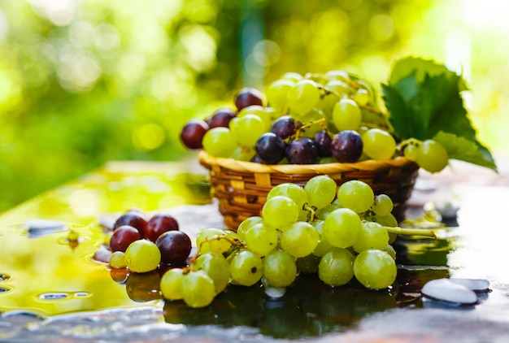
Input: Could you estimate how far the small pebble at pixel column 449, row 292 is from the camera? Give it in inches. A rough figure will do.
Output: Somewhere near 18 in.
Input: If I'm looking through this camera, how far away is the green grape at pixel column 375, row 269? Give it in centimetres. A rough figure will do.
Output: The depth is 46 cm.
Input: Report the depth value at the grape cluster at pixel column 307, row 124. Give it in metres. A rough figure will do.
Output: 0.56 m.
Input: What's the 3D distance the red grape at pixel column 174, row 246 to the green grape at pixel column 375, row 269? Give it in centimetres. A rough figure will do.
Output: Somewhere around 12 cm.
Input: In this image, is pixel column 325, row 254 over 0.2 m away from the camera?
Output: Yes.
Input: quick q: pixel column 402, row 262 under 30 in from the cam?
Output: Yes.
